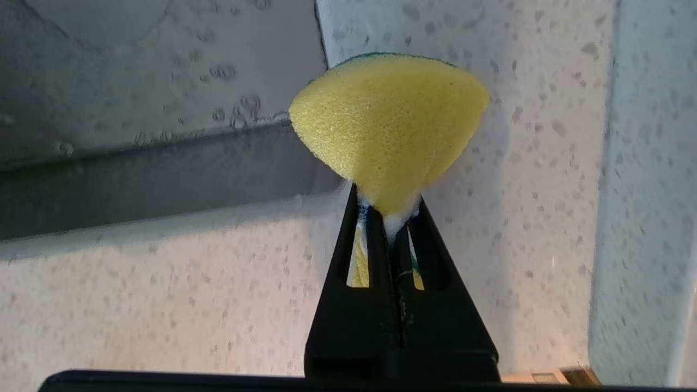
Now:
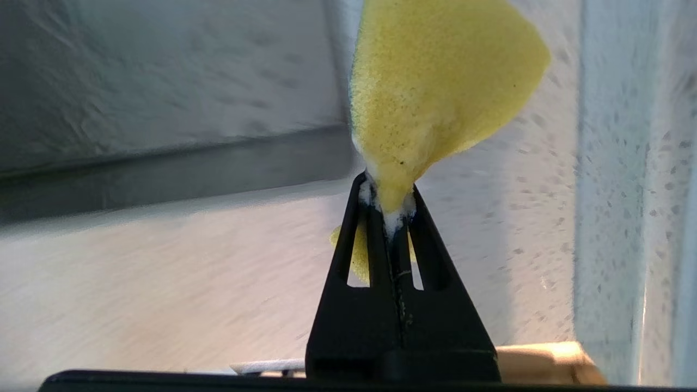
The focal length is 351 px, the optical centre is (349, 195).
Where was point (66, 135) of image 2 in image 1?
[23, 130]
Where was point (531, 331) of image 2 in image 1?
[540, 355]
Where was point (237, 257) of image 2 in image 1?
[210, 287]
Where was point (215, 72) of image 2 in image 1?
[185, 56]
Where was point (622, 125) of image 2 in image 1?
[667, 140]
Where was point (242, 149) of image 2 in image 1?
[220, 142]
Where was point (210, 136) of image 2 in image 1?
[184, 128]
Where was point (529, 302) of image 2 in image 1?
[539, 326]
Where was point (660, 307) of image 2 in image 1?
out of view
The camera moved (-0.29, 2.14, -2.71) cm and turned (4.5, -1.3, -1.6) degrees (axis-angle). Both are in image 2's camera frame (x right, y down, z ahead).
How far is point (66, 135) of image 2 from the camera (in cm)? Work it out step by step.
In image 1: (23, 130)
Lens distortion: small
Corrected for the turn = (23, 130) rotated by (-4.5, 1.3, 1.6) degrees = (43, 151)
Shift in x = 43 − 66 = -23 px
Pixels from centre = 43 − 349 = -306 px
Depth = (focal length × move right − pixels from centre × move ahead) ÷ shift = (351 × (-0.29) − (-306) × (-2.71)) ÷ (-23) = (-101.79 − 829.26) ÷ (-23) = -931.05 ÷ (-23) = 40.5 cm
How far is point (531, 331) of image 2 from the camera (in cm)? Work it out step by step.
In image 1: (540, 355)
Lens distortion: small
Corrected for the turn = (540, 355) rotated by (-4.5, 1.3, 1.6) degrees = (553, 398)
Shift in y = 398 − 331 = 67 px
Pixels from centre = 398 − 195 = 203 px
Depth = (focal length × move down − pixels from centre × move ahead) ÷ shift = (351 × 2.14 − 203 × (-2.71)) ÷ 67 = (751.14 − (-550.13)) ÷ 67 = 1301.27 ÷ 67 = 19.4 cm
